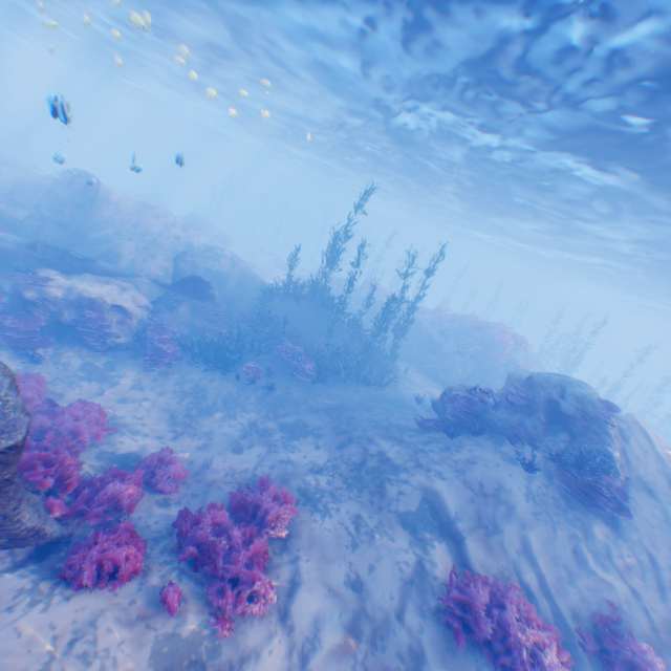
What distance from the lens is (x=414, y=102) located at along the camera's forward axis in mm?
15297

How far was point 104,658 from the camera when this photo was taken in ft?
13.7

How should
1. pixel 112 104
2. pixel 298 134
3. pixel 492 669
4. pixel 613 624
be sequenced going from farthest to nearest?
1. pixel 112 104
2. pixel 298 134
3. pixel 613 624
4. pixel 492 669

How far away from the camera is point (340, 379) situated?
1617 cm

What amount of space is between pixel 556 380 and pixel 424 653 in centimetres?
884

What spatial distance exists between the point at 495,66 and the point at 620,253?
875 inches

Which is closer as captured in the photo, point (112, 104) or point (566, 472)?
point (566, 472)

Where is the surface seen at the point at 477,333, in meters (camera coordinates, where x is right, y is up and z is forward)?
(10.35, 0.11, 24.45)

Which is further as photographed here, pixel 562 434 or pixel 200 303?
pixel 200 303

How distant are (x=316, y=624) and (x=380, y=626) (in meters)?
1.16

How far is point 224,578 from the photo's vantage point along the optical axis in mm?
6031

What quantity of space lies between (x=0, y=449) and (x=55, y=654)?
105 inches

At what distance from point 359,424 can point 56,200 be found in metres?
18.5

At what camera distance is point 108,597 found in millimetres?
5008

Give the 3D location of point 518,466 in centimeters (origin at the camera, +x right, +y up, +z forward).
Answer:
(518, -370, 951)

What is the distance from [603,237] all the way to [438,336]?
1310cm

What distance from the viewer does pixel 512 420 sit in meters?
11.0

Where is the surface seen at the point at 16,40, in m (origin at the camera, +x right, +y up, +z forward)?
(-42.76, 39.53, 44.94)

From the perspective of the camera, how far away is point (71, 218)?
16.8m

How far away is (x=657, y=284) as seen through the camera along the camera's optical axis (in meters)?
30.2

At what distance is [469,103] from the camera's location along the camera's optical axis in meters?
13.5

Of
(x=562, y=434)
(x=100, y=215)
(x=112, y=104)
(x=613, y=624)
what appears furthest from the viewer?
(x=112, y=104)

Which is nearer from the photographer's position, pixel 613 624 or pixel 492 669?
pixel 492 669
